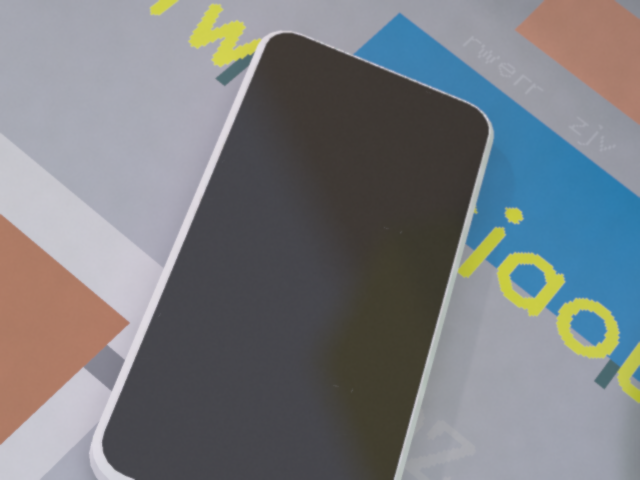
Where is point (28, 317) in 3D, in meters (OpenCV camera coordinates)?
(-0.072, 0.019, 0.358)

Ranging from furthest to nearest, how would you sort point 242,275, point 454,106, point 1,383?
point 454,106, point 242,275, point 1,383

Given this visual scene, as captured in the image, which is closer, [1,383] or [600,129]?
[1,383]

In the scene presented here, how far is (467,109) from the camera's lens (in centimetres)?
42.1

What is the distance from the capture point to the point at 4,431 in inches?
13.42

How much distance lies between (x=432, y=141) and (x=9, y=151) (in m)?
0.117

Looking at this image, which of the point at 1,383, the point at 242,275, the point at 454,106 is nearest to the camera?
the point at 1,383

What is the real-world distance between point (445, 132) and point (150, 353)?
115mm

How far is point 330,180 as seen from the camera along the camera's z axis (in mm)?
395

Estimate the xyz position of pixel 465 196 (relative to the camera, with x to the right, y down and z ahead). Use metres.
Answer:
(0.040, -0.012, 0.404)

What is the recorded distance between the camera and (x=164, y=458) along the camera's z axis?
0.339m

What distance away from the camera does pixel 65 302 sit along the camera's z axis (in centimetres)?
36.3

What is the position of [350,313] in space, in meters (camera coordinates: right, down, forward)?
(0.008, 0.019, 0.374)

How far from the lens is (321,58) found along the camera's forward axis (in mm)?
417

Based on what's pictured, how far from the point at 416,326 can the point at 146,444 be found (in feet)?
0.261

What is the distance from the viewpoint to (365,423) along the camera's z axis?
35.8cm

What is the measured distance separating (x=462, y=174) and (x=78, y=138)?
107mm

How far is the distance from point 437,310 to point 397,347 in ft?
0.056

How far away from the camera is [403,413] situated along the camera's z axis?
363mm

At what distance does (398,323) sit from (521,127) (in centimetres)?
9.0

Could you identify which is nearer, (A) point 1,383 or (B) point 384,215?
(A) point 1,383

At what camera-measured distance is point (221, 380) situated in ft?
1.161
